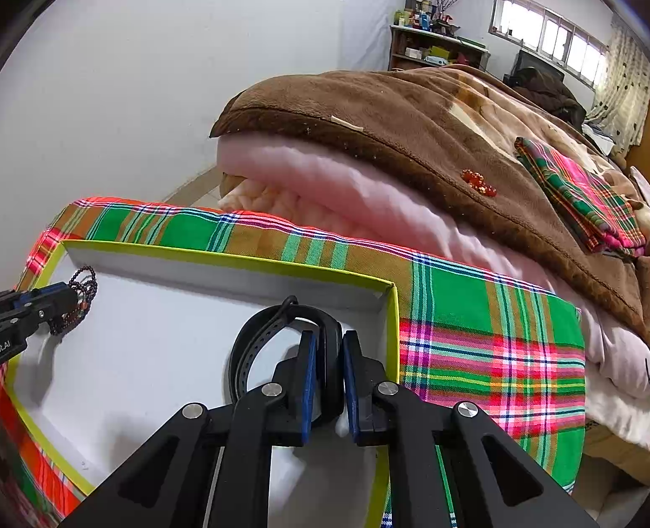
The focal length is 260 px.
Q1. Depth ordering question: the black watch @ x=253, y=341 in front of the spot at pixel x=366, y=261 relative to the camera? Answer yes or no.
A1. Yes.

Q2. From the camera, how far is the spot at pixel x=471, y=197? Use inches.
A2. I'd estimate 9.6 in.

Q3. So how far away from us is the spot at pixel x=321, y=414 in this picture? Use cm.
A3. Somewhere near 9.8 cm.

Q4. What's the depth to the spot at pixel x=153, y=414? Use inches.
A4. It's about 4.0 in away.

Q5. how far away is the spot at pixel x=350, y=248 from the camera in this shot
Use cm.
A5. The spot at pixel x=350, y=248 sits about 16.5 cm away.

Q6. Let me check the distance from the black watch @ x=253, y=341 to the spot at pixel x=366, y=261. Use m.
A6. The distance is about 0.083 m.

